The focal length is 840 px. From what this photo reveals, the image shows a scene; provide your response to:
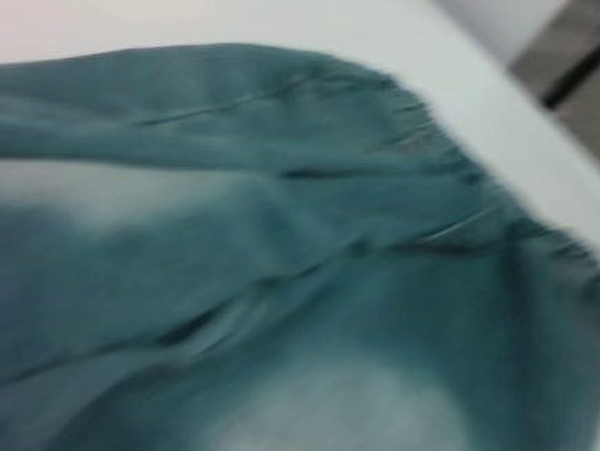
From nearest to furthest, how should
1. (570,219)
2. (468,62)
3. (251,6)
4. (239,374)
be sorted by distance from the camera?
1. (239,374)
2. (251,6)
3. (570,219)
4. (468,62)

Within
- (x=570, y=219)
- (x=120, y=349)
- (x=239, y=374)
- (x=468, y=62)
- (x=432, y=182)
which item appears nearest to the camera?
(x=120, y=349)

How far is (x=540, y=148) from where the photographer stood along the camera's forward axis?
783mm

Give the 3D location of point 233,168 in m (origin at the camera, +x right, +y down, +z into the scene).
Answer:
(-0.031, -0.027, 0.398)

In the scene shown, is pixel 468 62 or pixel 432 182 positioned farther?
pixel 468 62

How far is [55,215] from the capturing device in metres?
0.303

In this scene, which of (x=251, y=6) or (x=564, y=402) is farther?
(x=251, y=6)

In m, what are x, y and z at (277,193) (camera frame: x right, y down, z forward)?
(-0.011, -0.015, 0.403)

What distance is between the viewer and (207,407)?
30.9 cm

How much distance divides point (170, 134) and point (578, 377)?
25.1 cm

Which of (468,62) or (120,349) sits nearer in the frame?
(120,349)

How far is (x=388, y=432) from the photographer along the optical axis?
0.360m

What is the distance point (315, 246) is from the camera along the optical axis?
385 mm

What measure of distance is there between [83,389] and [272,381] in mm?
99

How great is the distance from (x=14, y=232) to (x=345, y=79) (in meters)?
0.318

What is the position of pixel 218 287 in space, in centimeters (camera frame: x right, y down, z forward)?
(-3.2, 2.4, 32.5)

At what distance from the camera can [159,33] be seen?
1.625 ft

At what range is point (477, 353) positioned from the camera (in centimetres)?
45.0

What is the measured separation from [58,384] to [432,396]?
202mm

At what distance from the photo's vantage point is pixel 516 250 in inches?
21.31

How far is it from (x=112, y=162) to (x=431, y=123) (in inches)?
12.49

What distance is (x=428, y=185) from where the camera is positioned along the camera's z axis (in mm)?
492

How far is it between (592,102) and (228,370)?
3.115 metres
